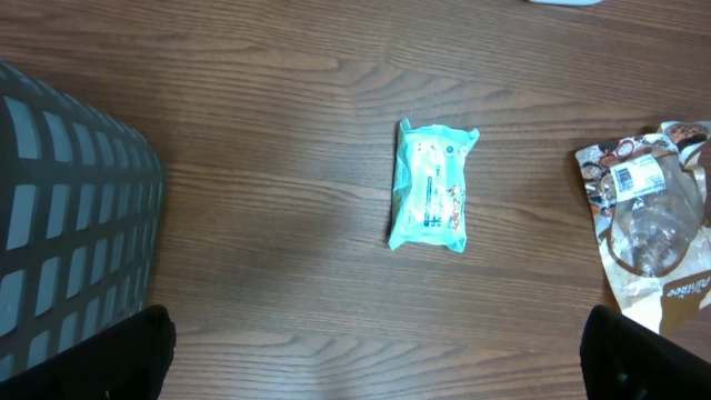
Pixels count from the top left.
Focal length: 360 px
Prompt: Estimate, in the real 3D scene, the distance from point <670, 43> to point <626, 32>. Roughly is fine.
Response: 55 mm

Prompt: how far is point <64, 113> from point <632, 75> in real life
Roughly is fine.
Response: 509 mm

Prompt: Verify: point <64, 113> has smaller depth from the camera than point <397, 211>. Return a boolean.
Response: True

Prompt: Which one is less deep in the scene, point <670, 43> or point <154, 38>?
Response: Point <154, 38>

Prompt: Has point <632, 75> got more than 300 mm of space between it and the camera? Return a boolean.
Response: True

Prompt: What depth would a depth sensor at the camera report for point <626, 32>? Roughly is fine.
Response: 392 mm

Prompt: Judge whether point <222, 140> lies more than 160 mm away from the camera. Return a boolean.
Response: True

